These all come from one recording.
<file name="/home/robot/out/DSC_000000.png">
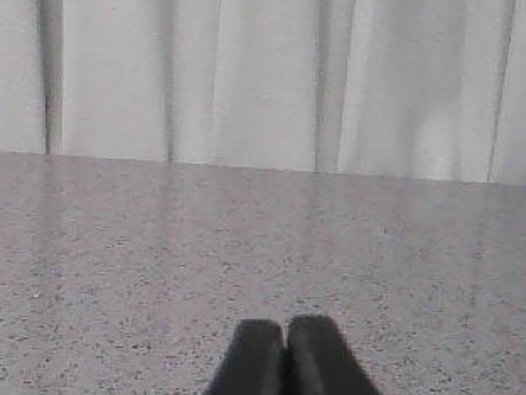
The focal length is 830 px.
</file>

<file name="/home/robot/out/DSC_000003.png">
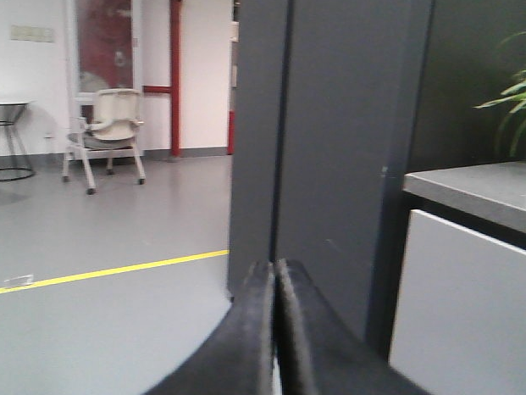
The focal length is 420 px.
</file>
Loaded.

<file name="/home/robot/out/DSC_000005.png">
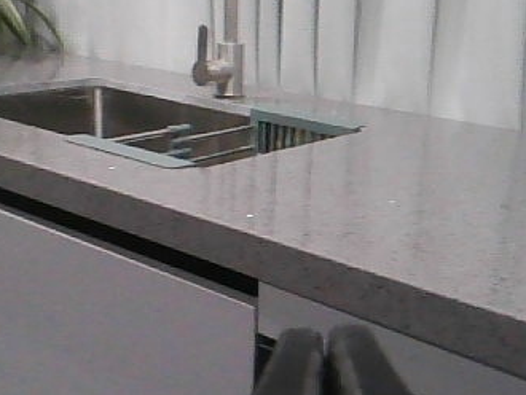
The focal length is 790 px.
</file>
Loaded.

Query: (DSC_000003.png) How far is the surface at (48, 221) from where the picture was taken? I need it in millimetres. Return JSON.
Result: {"estimate_mm": 2818}
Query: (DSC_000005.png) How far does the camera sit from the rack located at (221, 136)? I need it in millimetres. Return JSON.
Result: {"estimate_mm": 1193}
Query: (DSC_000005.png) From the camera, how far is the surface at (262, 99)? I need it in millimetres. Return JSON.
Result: {"estimate_mm": 1324}
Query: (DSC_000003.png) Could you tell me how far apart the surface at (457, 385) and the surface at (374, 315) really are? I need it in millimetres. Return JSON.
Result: {"estimate_mm": 262}
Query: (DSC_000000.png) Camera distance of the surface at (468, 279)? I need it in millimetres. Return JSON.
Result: {"estimate_mm": 547}
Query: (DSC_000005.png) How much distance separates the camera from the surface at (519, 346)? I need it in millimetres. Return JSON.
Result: {"estimate_mm": 537}
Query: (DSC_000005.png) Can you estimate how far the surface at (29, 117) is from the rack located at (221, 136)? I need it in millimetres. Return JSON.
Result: {"estimate_mm": 376}
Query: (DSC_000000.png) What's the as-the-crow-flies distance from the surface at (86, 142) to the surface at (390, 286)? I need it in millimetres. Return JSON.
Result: {"estimate_mm": 358}
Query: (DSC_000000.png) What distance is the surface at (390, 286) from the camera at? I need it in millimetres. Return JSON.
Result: {"estimate_mm": 525}
